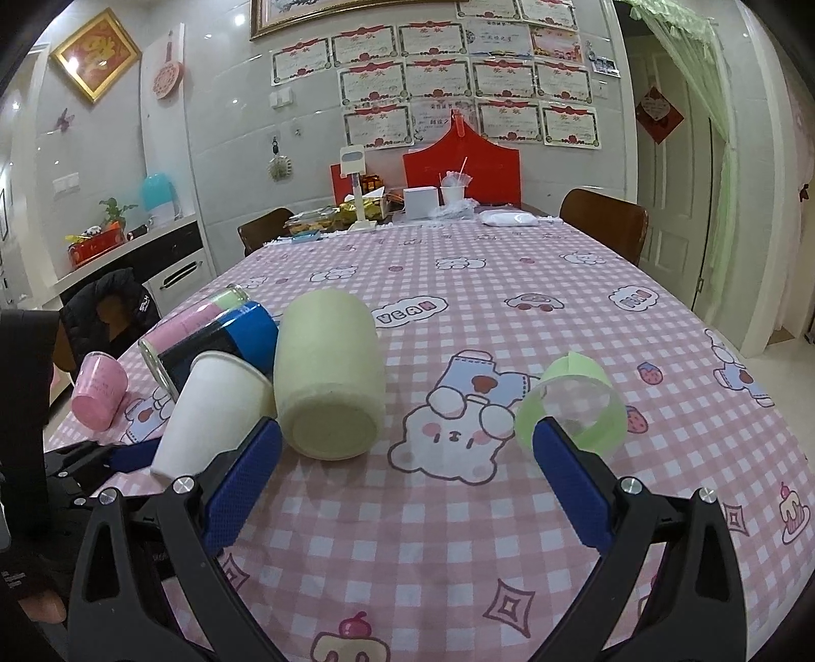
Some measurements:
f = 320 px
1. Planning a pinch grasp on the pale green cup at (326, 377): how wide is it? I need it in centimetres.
6.7 centimetres
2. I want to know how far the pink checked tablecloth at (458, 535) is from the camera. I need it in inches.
5.3 inches
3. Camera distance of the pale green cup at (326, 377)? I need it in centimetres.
15.7 centimetres
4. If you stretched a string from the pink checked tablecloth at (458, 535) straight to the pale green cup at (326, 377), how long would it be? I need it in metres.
0.107 metres
